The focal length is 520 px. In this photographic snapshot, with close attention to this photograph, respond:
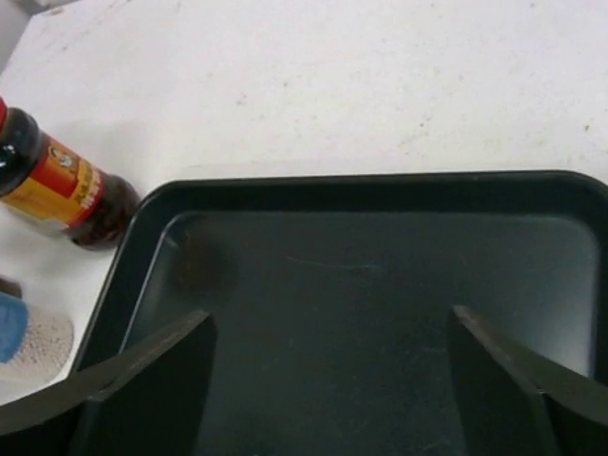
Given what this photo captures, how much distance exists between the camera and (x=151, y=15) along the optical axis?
59.0 cm

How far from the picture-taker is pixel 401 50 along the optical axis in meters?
0.39

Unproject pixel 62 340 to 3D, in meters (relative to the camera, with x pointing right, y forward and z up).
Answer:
(-0.188, 0.412, -0.088)

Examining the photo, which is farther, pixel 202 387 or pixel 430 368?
pixel 430 368

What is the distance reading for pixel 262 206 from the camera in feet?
1.23

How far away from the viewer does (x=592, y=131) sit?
0.29 metres

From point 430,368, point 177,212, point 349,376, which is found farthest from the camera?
point 177,212

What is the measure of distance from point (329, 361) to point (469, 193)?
12.7 cm

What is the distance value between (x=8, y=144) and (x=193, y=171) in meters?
0.13

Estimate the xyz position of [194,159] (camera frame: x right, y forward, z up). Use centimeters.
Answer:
(-9.1, 44.4, 5.7)

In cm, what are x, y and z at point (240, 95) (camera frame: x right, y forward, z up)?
(-5.3, 45.3, 11.3)

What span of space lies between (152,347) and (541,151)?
0.26 meters

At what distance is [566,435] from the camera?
0.06 m

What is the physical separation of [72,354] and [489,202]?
332mm

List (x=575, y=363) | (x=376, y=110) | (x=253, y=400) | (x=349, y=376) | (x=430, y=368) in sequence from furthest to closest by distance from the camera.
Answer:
1. (x=376, y=110)
2. (x=253, y=400)
3. (x=349, y=376)
4. (x=430, y=368)
5. (x=575, y=363)

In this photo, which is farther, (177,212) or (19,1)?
(19,1)

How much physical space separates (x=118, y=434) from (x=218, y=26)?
1.608 feet

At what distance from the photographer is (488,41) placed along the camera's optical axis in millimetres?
352

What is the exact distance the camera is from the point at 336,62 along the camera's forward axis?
41.4 centimetres

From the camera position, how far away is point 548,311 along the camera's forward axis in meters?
0.26

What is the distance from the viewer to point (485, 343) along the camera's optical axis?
0.10m
